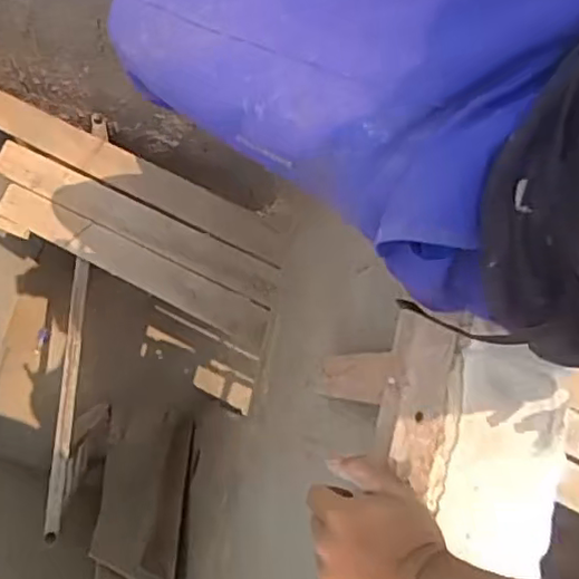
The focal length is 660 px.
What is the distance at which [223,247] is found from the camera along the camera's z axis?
1.858m

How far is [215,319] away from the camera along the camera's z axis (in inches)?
70.17

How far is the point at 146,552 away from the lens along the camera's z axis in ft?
6.820

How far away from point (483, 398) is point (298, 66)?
317 millimetres

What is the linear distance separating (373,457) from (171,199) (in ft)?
4.546

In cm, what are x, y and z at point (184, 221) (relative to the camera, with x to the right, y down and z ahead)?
(-30.7, -20.2, 184.9)

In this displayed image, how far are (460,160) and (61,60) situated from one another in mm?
1433

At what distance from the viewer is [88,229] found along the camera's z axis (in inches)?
69.69

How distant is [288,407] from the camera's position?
1.270 metres

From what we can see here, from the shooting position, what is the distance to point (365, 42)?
0.489m

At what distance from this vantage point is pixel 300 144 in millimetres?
524

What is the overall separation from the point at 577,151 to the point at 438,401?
0.244m

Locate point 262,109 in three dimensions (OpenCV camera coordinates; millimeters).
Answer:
(-24, -147, 524)

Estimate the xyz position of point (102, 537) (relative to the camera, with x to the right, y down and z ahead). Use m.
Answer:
(-0.592, 0.756, 2.039)

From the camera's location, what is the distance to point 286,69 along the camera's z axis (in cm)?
50.9

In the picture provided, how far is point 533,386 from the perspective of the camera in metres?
0.620

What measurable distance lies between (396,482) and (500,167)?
0.849 feet
